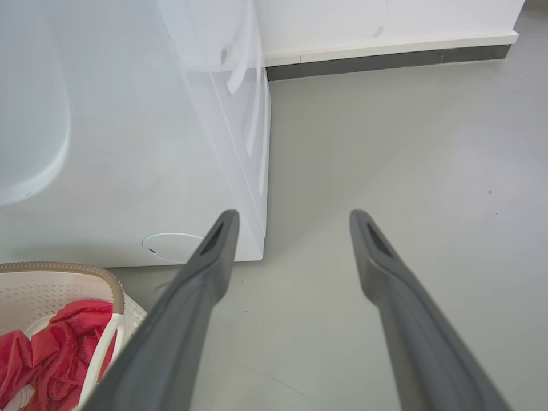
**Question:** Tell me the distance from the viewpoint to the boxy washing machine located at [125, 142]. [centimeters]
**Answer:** 25.8 cm, roughly.

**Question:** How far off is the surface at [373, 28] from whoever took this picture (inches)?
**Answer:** It's roughly 27.7 in from the lens.

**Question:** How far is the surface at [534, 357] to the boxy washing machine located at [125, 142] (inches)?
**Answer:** ~22.5 in

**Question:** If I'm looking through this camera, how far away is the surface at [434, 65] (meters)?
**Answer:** The camera is 0.767 m from the surface at [434, 65].

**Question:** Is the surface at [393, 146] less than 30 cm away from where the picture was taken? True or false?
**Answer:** false

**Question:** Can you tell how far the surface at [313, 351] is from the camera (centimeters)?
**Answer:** Roughly 41.0 cm.

